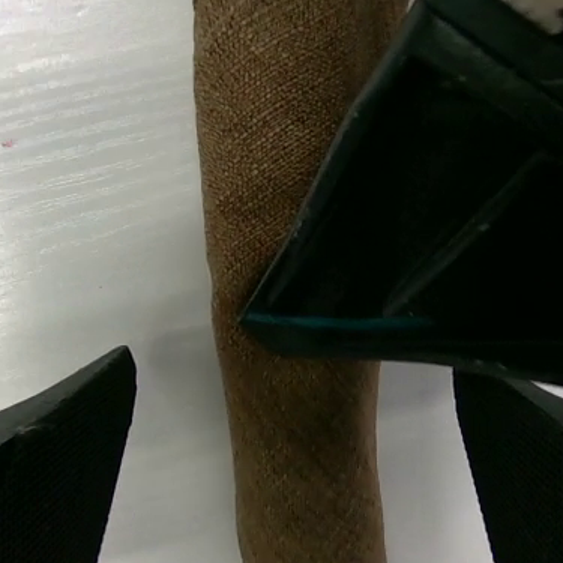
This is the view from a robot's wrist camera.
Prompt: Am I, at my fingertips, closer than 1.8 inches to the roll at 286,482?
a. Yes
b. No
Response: a. Yes

